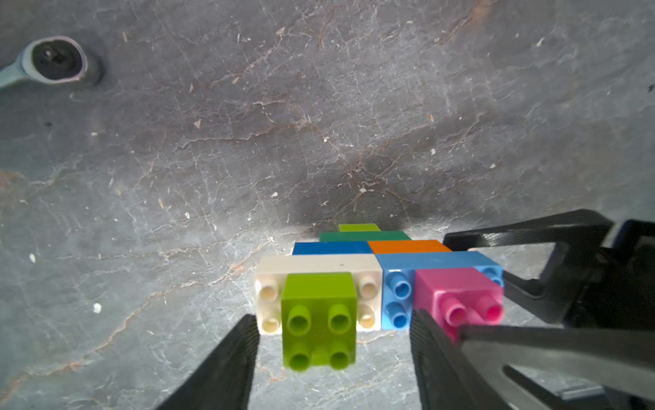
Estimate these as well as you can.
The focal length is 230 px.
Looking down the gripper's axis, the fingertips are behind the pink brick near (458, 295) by 1.0 centimeters.
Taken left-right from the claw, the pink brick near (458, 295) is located 5.6 centimeters to the right.
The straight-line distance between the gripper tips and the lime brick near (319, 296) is 1.4 centimeters.
